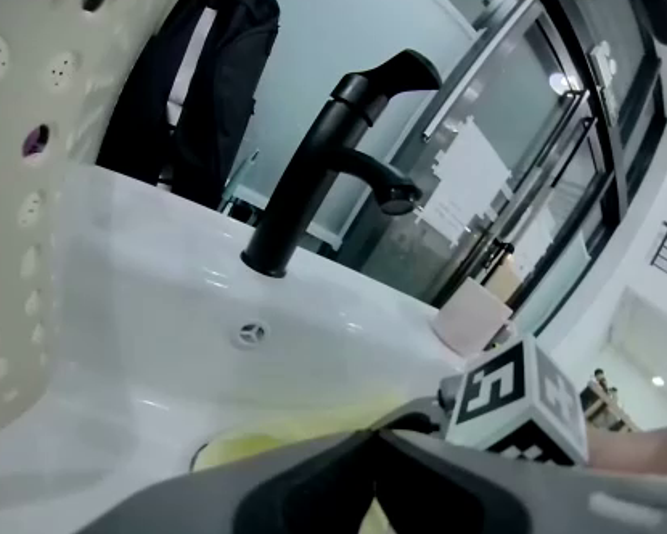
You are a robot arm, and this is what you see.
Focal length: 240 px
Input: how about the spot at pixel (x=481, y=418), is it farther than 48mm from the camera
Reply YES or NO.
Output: YES
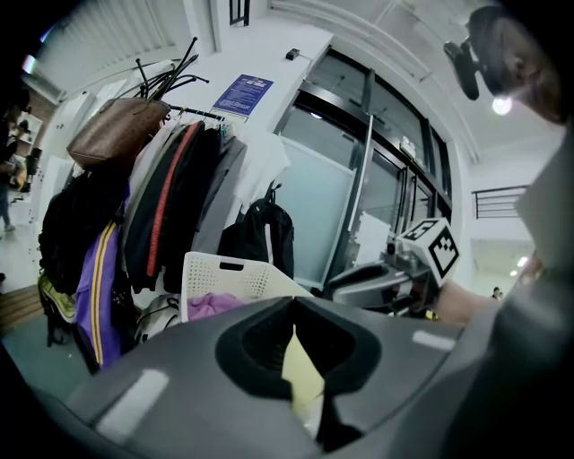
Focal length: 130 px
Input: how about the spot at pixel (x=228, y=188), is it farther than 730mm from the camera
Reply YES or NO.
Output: NO
